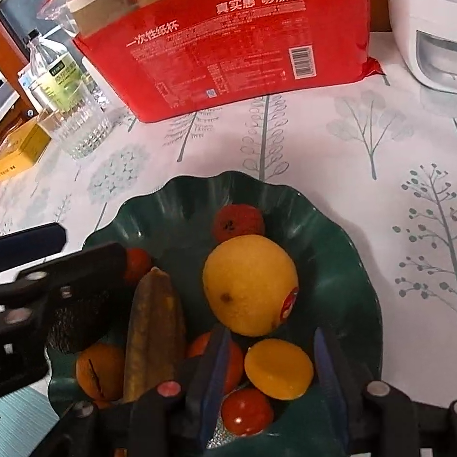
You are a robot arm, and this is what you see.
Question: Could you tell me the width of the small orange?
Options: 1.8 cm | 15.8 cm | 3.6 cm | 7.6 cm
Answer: 3.6 cm

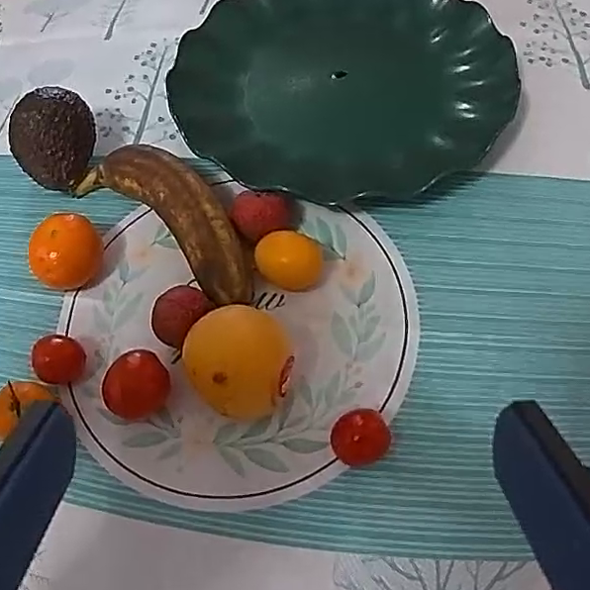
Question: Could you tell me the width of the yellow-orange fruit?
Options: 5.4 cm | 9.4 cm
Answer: 5.4 cm

